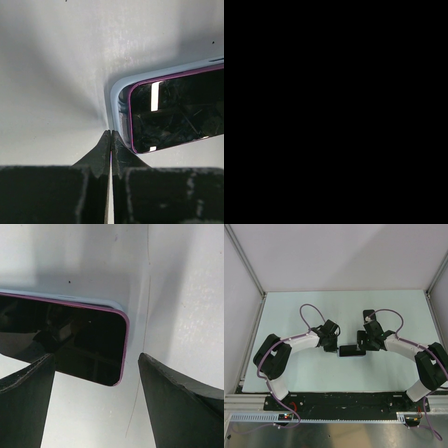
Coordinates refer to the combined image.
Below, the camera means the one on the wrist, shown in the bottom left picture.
viewer distance to the phone at x=59, y=336: 19 centimetres
the phone at x=59, y=336 left-right relation to gripper: Left
